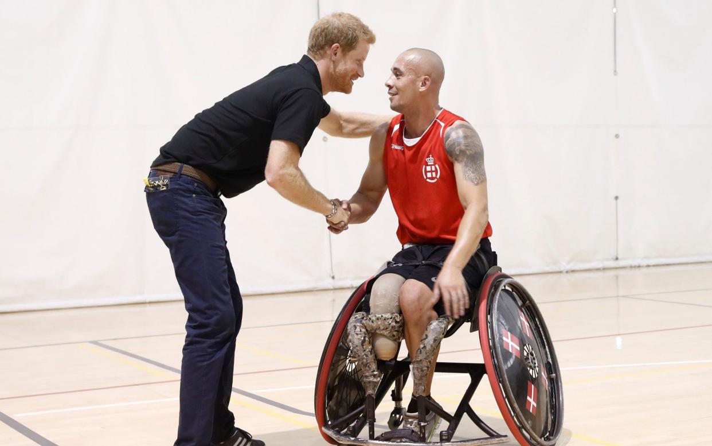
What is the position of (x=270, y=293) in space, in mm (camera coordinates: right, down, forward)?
(-684, 562, 7363)

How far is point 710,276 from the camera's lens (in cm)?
784

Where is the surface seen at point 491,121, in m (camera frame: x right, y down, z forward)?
(1.19, -0.89, 8.05)

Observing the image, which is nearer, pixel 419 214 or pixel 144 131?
pixel 419 214

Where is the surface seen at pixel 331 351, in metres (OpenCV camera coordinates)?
(-0.07, 0.39, 2.80)

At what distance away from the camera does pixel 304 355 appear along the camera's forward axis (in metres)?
4.70

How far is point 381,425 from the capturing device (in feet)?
10.4

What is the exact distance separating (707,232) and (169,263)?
5311mm

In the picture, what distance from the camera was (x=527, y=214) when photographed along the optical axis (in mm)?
8242

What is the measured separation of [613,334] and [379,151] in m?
2.49

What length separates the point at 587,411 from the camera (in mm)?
3312

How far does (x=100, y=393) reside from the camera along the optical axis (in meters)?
3.92

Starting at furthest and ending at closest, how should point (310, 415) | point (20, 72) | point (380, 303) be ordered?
point (20, 72)
point (310, 415)
point (380, 303)

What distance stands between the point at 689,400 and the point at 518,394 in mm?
1108

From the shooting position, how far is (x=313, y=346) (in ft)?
16.3

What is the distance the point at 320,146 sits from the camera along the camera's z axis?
7438 mm

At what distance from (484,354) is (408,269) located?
1.33 feet

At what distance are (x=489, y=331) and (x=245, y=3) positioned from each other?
517cm

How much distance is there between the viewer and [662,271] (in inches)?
328

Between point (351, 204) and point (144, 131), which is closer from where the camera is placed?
point (351, 204)

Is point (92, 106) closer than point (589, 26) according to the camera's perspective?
Yes

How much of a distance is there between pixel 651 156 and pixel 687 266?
43.9 inches

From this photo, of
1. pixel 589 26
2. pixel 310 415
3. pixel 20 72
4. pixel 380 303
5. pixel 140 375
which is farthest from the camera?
pixel 589 26
